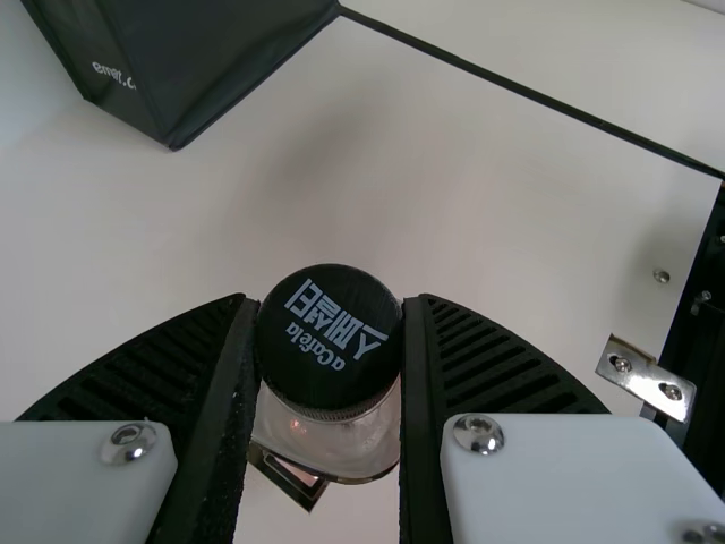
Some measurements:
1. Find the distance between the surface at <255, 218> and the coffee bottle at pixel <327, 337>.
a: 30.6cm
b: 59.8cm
a
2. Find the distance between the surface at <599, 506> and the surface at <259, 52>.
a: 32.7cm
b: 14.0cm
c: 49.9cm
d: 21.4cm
c
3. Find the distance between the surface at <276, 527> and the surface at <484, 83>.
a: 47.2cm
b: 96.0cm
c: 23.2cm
a
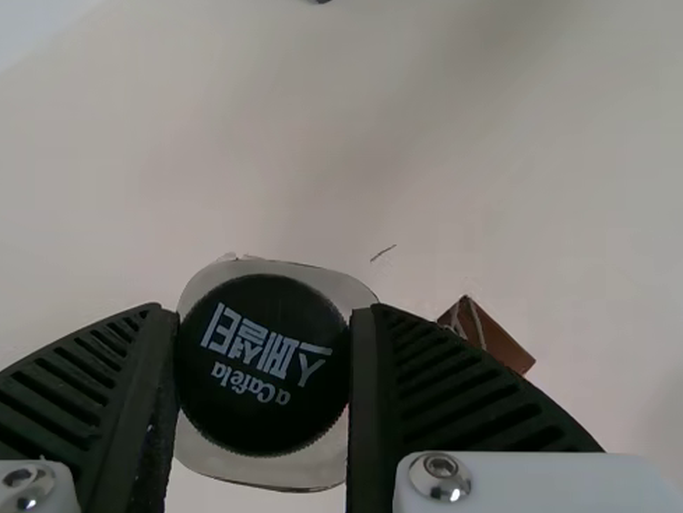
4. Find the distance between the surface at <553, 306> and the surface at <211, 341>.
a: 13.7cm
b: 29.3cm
b
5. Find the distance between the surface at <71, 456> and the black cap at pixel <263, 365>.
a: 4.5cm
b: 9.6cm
a
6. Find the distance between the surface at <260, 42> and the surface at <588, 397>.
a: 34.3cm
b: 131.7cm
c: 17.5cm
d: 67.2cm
a
